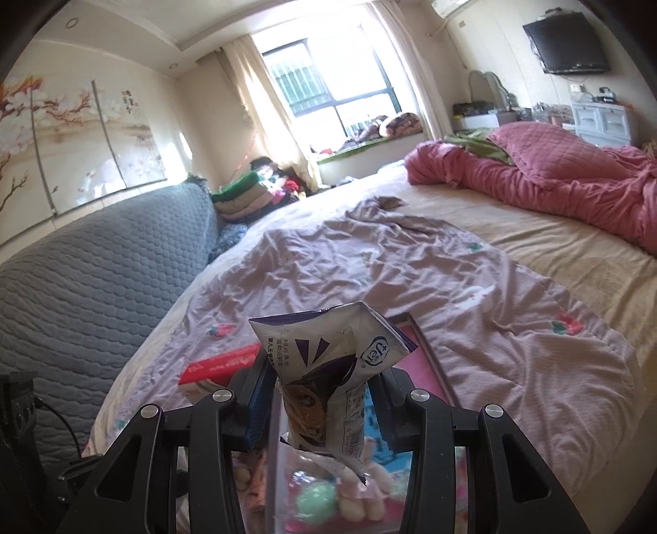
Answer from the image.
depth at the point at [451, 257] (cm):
48.8
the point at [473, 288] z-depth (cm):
40.1
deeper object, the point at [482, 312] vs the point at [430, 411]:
point at [482, 312]
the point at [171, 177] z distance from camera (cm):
171.0
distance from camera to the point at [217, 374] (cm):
35.3
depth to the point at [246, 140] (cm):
249.0
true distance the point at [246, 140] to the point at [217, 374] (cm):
286.0
